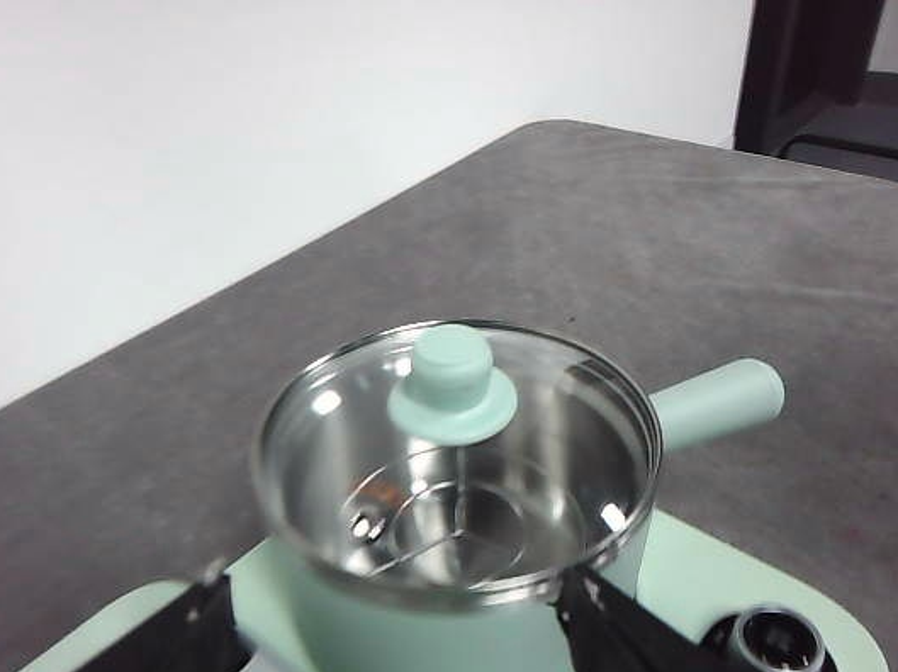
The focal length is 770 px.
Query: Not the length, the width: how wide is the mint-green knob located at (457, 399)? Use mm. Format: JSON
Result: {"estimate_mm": 42}
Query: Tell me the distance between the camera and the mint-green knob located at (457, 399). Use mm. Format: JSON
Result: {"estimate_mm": 279}
